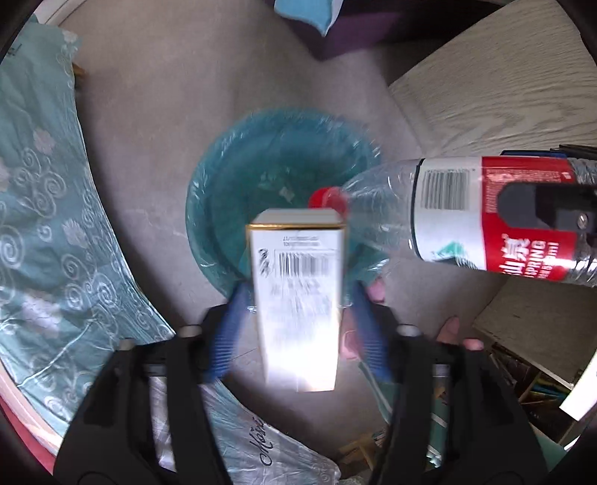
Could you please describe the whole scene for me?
A gripper with blue-tipped fingers is holding a pale, narrow box above a round teal bin on a grey floor. A clear plastic bottle with a red cap and a red and white label reaches in from the right. A teal patterned cloth with swirls and flowers hangs along the left side.
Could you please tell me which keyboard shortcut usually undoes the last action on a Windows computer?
Ctrl+Z
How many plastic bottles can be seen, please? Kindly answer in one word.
One
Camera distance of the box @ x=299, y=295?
about 9.0 cm
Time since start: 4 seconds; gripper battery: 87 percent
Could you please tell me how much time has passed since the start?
4 seconds
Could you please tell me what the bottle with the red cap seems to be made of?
Clear plastic
